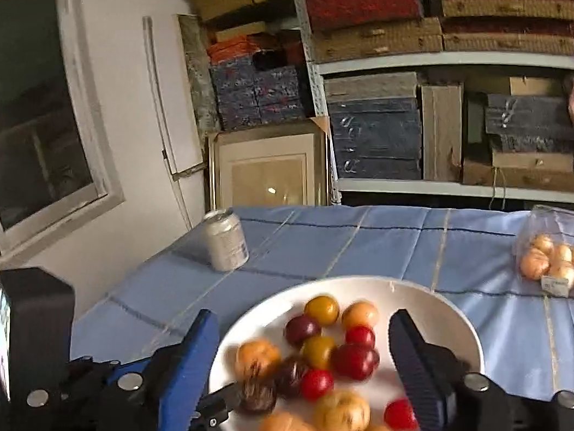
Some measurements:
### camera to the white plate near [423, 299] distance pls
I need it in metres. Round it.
0.35 metres.

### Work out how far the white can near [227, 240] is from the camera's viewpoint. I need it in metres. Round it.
0.51 metres.

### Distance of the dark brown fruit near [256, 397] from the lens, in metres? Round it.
0.26 metres.

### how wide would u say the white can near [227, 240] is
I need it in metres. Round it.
0.06 metres.

